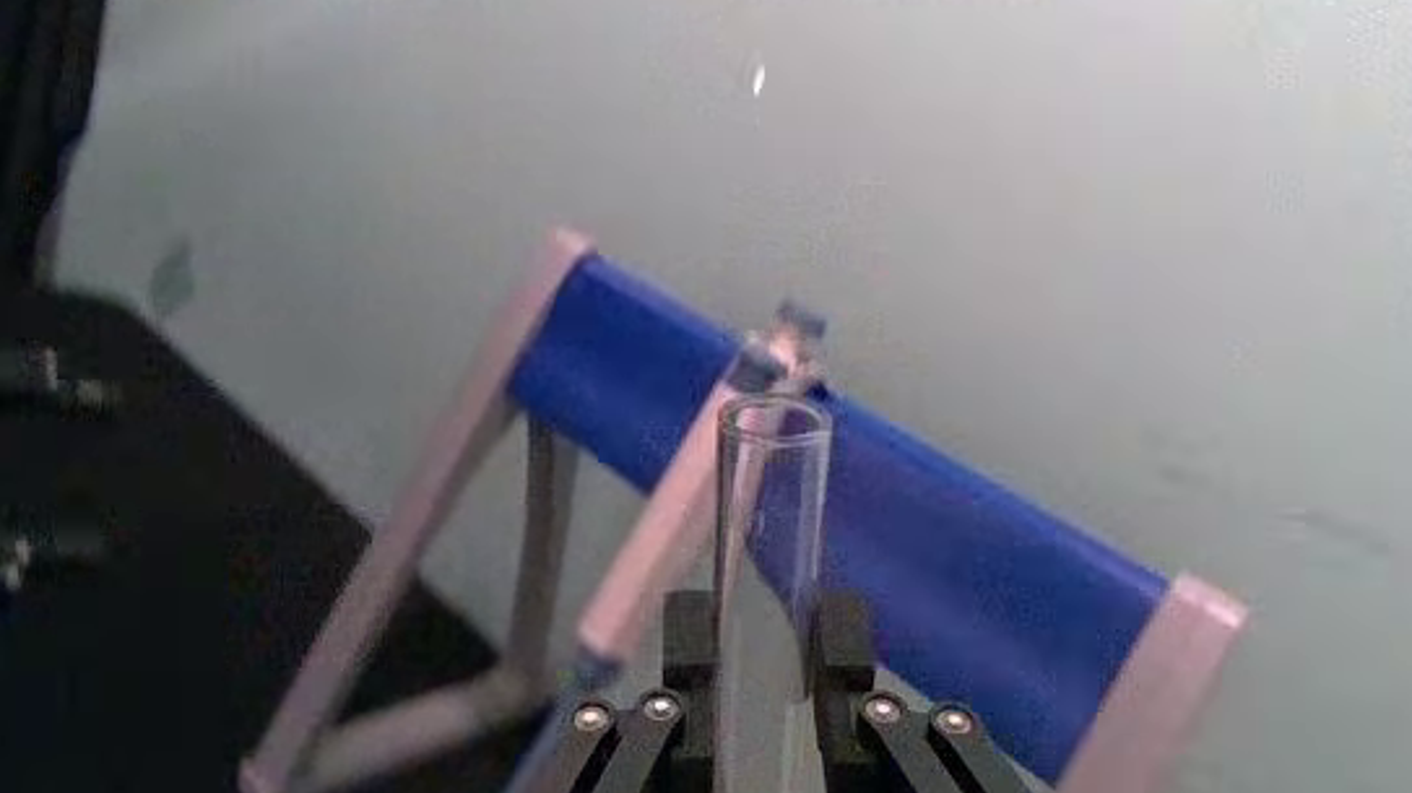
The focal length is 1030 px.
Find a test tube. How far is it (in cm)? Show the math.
Pixel: (771, 679)
Endpoints: (715, 608), (812, 610)
Apparent size = √((812 - 715)² + (610 - 608)²) = 97 px
Actual size ≈ 1.4 cm
Depth = focal length · actual size / apparent size = 1030 · 1.4 / 97 = 14.9 cm
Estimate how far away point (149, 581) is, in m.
0.56
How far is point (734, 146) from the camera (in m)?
0.52
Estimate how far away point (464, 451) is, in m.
0.43
